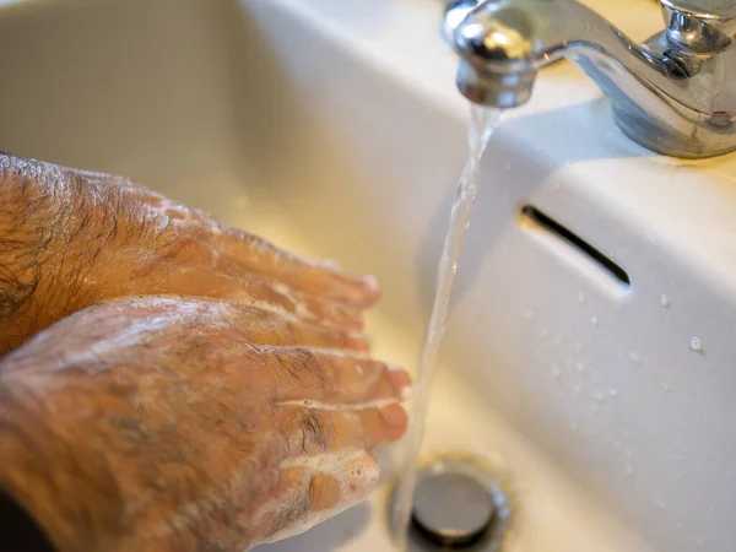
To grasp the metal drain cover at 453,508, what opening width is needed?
36 millimeters
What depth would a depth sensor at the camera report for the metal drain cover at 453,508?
496 millimeters
